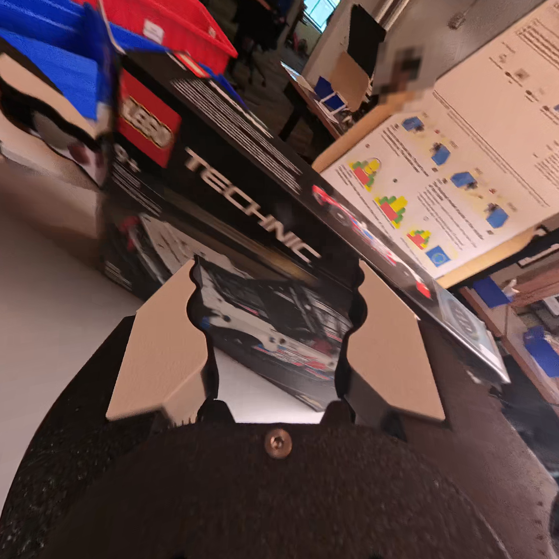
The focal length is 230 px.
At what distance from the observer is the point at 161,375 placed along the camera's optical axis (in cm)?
6.7

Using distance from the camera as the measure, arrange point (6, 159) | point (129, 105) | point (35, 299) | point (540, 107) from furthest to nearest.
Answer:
1. point (540, 107)
2. point (6, 159)
3. point (35, 299)
4. point (129, 105)

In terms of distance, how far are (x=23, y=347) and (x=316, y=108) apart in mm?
2083

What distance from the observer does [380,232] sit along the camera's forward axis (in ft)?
0.705

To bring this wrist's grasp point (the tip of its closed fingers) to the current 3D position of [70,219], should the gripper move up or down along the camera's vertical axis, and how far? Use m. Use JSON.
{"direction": "up", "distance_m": 0.069}

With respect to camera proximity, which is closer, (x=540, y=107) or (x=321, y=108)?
(x=540, y=107)

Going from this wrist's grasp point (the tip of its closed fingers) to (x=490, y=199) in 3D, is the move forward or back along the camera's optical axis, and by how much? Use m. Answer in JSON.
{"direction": "forward", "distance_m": 0.213}

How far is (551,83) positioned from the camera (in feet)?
1.171

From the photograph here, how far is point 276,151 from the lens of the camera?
17.3cm

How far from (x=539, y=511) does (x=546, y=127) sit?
0.502 metres

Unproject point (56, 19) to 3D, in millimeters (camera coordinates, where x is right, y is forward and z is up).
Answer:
(-419, 441, 490)

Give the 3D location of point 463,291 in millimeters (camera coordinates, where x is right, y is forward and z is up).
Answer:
(1046, 1330, -70)

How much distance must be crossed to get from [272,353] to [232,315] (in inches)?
2.77

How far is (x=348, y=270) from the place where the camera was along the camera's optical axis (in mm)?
176

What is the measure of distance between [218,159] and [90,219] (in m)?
0.309

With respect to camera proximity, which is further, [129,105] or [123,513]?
[129,105]

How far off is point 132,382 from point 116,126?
0.176 meters

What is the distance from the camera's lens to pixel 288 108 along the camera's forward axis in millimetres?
3833

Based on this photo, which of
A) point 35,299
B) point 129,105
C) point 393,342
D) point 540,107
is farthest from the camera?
point 540,107

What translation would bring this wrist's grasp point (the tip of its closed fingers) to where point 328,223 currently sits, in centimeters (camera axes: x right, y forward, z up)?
(3.3, 0.6, 2.4)

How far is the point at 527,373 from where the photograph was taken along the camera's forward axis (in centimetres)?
121.6

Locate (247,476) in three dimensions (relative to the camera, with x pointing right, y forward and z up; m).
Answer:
(-0.006, 0.045, -0.038)

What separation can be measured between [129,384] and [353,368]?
0.210 ft

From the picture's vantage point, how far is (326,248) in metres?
0.168

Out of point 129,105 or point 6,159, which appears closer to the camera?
point 129,105

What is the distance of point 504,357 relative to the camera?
1.416 meters

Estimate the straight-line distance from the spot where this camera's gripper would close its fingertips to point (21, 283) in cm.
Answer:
30.8
